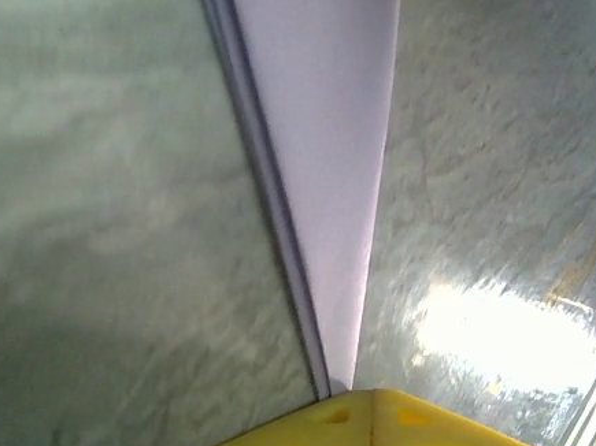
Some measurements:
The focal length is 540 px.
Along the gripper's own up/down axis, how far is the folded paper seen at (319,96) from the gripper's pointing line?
up 2.2 in

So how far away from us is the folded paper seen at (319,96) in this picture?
about 2.8 in

